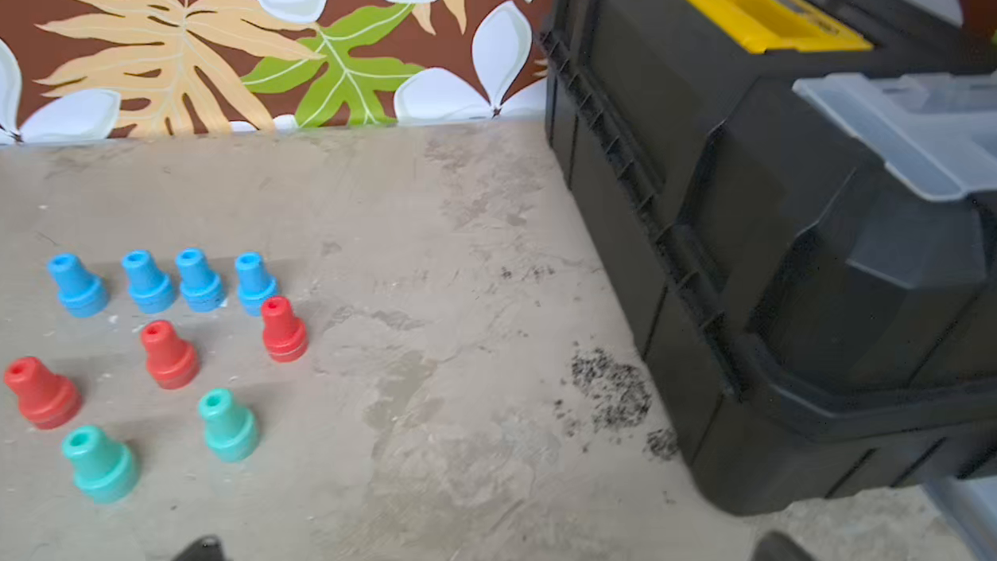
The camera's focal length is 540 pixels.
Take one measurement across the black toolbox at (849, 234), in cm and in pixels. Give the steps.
Actual span ≈ 27.3 cm
Edges: (720, 506), (950, 25)
Apparent span = √((950 − 720)² + (506 − 25)²) = 533 px
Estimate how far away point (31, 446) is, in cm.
30.4
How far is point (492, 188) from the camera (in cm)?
49.7
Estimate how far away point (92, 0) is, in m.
0.49
